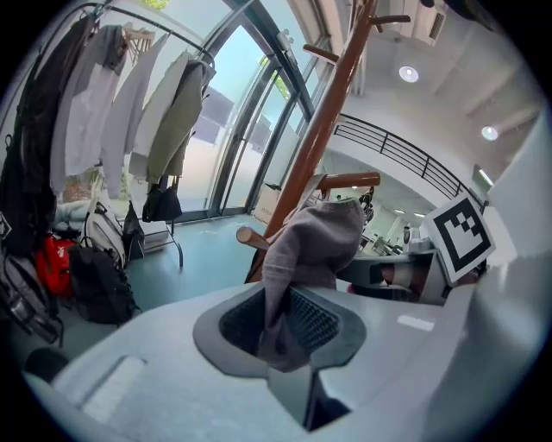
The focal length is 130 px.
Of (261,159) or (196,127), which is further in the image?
(261,159)

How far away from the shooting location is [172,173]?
0.58m

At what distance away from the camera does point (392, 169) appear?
2858 mm

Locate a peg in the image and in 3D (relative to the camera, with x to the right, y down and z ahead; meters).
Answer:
(254, 237), at (-0.019, 0.016, 0.119)

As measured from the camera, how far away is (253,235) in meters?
0.12

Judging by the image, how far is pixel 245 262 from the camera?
1.34 m

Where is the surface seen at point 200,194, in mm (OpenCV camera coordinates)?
(-921, -322, 1459)

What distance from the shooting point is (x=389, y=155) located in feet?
9.19

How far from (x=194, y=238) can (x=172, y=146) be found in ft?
3.48

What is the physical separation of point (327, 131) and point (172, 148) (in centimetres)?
66.4

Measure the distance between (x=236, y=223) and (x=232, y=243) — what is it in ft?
1.75

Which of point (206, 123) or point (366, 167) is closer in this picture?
point (206, 123)

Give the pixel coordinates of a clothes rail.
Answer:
(156, 24)

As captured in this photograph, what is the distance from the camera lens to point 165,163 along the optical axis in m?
0.47

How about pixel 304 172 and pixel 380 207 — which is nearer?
pixel 304 172

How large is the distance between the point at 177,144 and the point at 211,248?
1.06 metres

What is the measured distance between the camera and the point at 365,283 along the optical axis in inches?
4.46

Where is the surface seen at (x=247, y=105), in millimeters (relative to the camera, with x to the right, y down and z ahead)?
(-328, -1334, 1199)

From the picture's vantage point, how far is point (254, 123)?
144.4cm

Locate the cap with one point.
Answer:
(315, 246)
